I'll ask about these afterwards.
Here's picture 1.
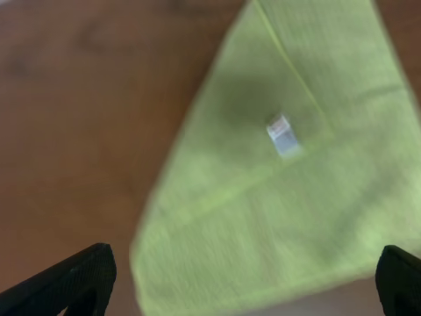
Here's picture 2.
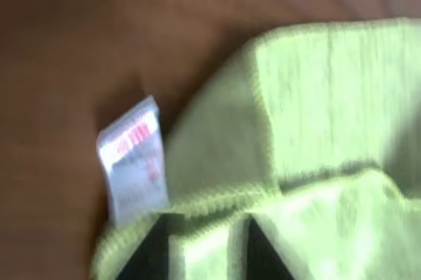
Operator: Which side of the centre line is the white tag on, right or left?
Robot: Left
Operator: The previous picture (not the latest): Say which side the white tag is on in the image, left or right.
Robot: Right
